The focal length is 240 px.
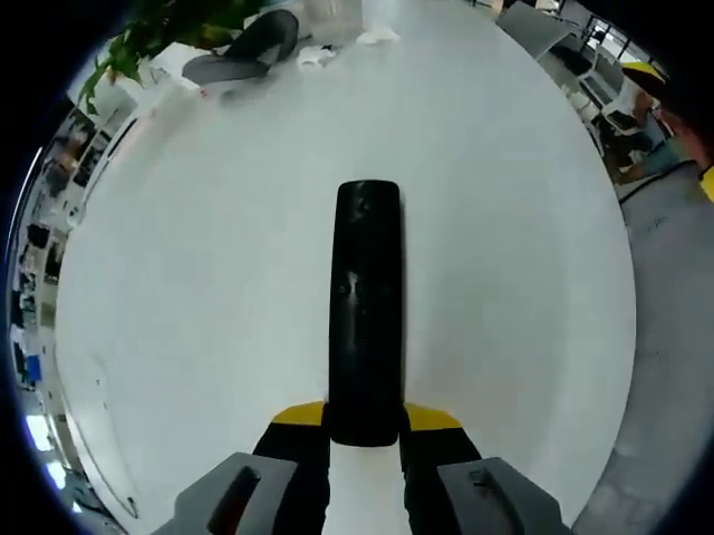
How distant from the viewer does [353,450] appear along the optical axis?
116 mm

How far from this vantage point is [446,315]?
12.7cm

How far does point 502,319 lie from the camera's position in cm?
12.5

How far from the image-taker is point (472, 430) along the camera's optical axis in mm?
114

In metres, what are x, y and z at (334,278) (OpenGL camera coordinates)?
(-0.019, 0.005, -0.122)

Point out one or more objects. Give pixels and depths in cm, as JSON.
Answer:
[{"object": "bench", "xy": [201, 279], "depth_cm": 14.0}]

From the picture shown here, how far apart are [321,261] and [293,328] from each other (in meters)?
0.042

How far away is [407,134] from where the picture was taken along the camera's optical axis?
151mm

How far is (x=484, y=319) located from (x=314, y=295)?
100 mm

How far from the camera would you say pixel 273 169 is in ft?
0.495

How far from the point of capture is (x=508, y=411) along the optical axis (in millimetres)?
115

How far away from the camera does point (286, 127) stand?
15.9 centimetres

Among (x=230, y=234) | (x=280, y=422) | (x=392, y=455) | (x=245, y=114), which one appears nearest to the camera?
(x=280, y=422)

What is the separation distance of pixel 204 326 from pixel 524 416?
0.738 ft

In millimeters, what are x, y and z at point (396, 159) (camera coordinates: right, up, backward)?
(19, 89, -146)

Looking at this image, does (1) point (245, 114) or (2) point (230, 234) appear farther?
(1) point (245, 114)

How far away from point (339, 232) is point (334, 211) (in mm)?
26
